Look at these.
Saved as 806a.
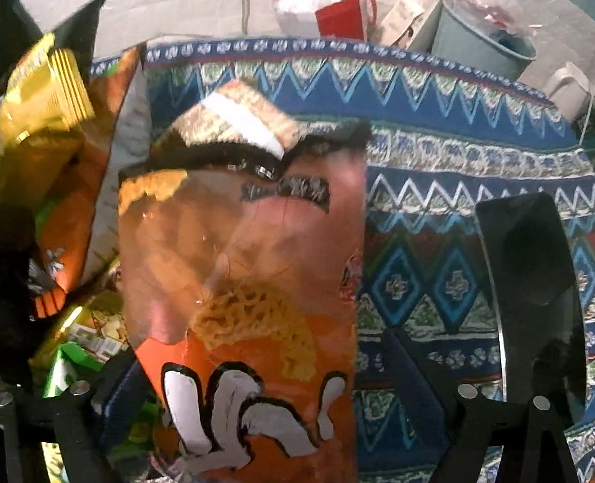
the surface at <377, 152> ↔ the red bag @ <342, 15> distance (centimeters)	45
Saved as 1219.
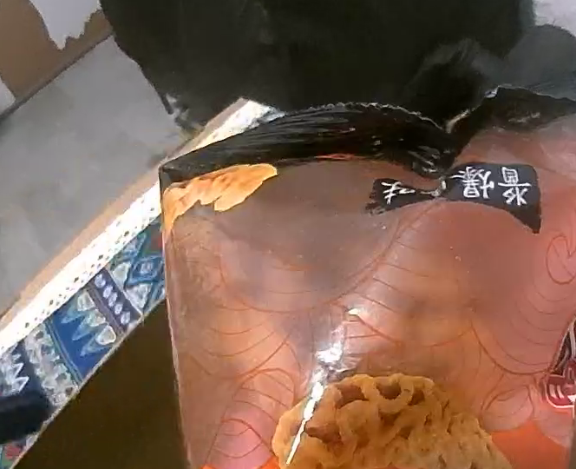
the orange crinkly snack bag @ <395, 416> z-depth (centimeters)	7
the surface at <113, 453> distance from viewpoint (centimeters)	25
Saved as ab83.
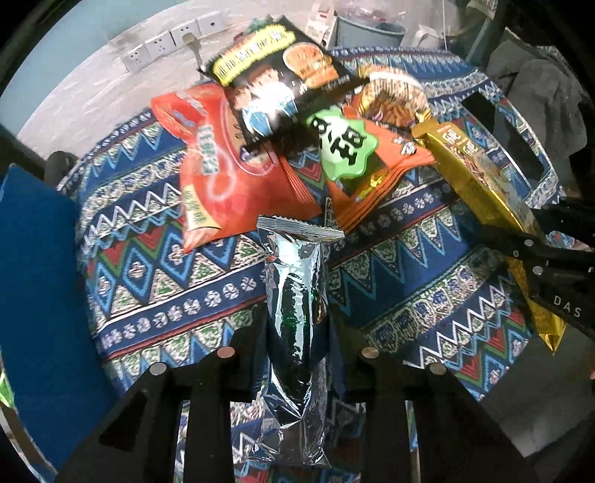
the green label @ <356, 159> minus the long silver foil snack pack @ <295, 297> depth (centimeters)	3
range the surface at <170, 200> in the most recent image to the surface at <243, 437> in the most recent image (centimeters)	19
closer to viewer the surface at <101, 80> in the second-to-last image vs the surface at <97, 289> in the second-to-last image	surface at <97, 289> in the second-to-last image
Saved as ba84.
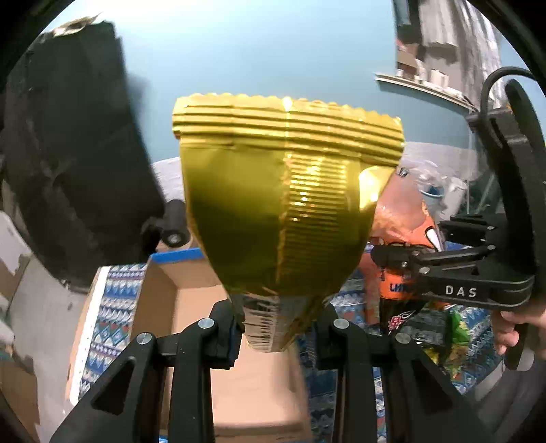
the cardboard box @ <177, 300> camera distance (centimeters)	38
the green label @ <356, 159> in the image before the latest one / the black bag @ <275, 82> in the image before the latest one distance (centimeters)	7
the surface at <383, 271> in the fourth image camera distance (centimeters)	15
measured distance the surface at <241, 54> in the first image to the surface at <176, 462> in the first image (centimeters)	23
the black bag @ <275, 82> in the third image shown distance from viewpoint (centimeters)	11
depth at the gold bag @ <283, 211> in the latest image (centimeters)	4
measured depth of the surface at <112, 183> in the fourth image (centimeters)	55
